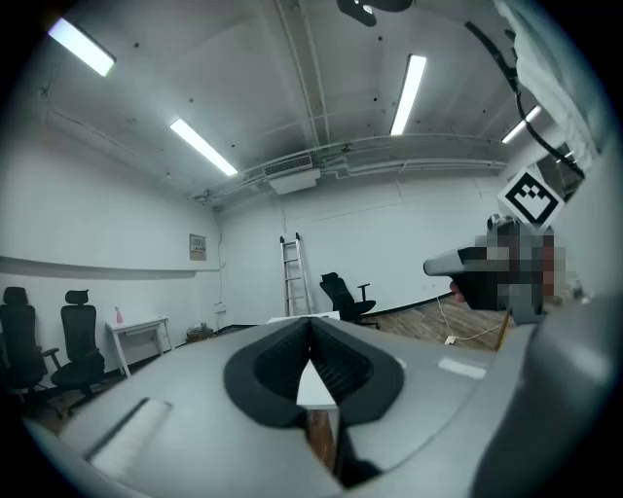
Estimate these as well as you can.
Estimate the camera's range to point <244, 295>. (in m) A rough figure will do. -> 2.8
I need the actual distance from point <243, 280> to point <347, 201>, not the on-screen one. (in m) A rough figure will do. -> 2.6
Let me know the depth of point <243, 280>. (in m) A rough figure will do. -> 2.9
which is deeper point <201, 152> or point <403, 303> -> point <403, 303>
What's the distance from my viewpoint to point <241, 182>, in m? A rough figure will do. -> 2.5
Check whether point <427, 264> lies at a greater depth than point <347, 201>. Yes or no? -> No
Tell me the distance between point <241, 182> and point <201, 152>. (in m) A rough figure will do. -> 1.2
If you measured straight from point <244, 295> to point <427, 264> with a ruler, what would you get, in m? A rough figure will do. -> 3.2
